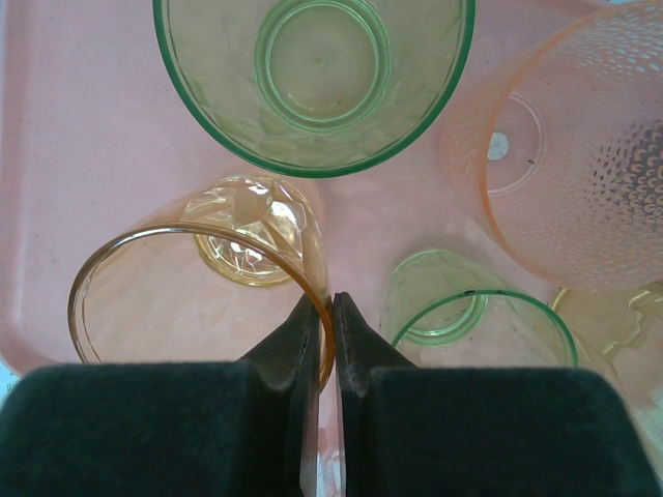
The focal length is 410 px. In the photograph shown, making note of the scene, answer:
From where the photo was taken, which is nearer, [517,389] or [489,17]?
[517,389]

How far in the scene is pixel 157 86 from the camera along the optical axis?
0.194m

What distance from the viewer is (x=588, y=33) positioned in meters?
0.121

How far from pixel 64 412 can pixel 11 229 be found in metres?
0.237

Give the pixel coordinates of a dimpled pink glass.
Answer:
(580, 155)

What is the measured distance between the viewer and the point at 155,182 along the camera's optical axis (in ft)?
0.682

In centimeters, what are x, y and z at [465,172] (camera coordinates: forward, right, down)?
(12.4, 4.0, -2.3)

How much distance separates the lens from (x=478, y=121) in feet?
0.393

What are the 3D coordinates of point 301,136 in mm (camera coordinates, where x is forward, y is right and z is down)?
(198, -15, -54)

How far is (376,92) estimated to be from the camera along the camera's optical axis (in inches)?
7.53

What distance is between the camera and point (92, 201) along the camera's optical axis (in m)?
0.211

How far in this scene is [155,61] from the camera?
0.191 m

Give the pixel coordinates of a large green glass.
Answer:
(316, 78)

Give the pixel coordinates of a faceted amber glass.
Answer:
[197,280]

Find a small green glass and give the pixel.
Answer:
[466, 311]

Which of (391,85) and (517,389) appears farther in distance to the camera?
(391,85)

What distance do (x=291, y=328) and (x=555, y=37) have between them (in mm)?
105

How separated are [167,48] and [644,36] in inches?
5.42

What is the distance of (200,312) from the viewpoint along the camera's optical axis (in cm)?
18.0

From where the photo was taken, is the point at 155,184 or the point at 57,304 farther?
the point at 57,304

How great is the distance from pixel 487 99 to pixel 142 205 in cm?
17.3
